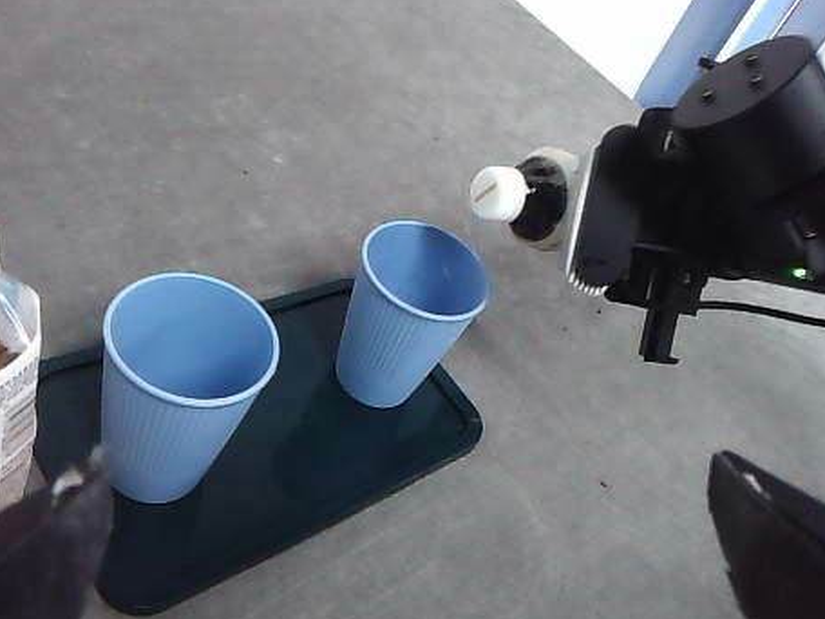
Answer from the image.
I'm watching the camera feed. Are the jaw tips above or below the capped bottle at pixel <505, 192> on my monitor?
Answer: Below
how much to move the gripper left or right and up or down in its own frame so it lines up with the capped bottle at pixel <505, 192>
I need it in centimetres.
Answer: right by 4.9, down by 3.6
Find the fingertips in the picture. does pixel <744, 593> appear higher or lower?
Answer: Lower
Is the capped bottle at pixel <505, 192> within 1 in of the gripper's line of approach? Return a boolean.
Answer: False
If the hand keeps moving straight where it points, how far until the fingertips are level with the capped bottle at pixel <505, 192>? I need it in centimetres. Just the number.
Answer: 32.0
